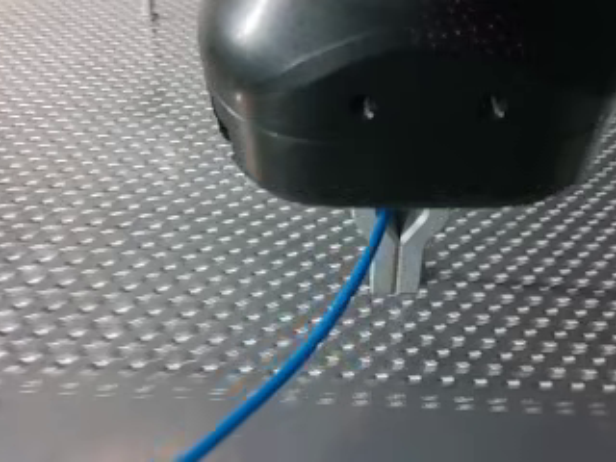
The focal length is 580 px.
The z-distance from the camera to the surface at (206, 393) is 12.9 inches.
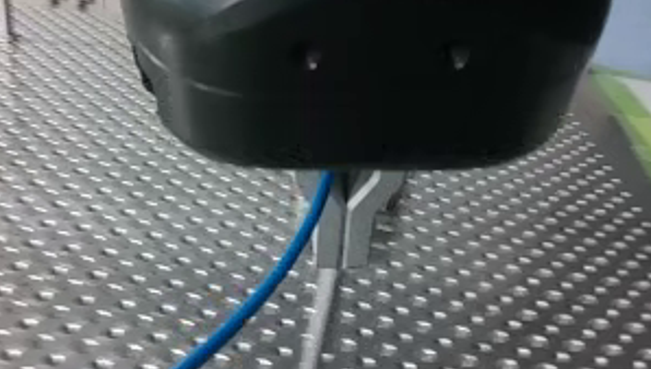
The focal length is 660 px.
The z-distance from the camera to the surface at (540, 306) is 14.8 inches.
